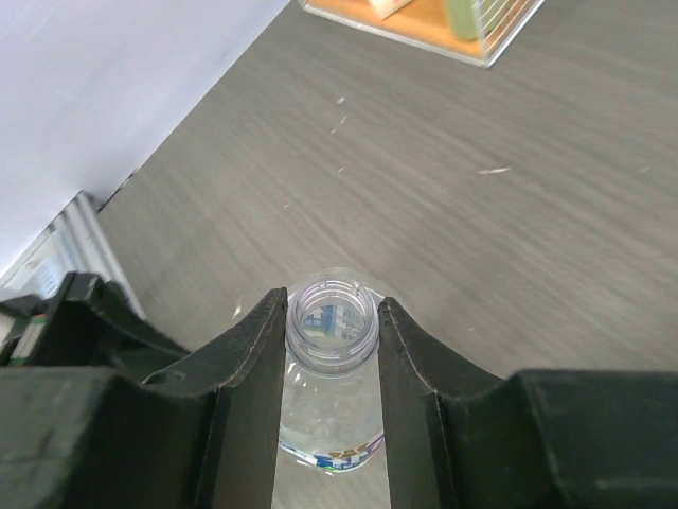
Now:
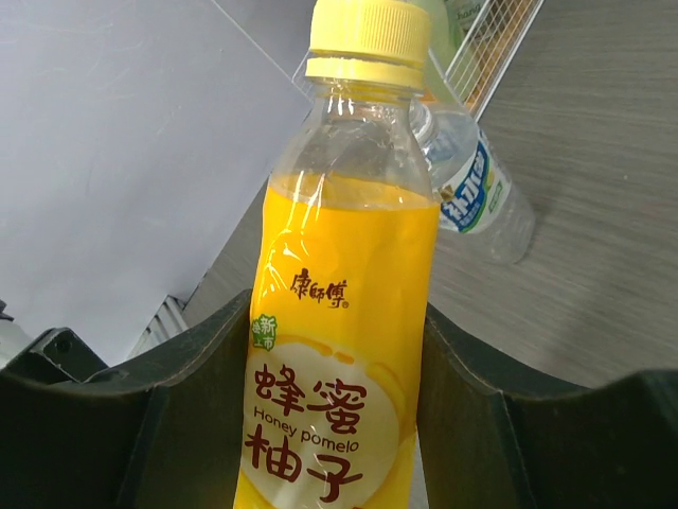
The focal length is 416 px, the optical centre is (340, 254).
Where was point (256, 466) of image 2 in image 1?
moved
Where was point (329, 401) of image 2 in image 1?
moved
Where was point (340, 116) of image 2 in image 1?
moved
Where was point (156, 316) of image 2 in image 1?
[62, 213]
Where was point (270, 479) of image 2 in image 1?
moved
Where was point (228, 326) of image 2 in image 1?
on the gripper
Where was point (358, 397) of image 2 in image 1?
moved
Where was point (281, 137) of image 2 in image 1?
[247, 28]
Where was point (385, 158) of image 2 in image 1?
moved
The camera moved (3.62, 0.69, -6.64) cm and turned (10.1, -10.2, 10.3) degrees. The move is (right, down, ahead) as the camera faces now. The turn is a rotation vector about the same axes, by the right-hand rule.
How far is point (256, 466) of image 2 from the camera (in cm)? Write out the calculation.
Match in image 1: it moved, so can't triangulate
Estimated depth ≈ 11.5 cm
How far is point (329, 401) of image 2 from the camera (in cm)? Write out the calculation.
Match in image 1: it moved, so can't triangulate
Estimated depth ≈ 10.7 cm
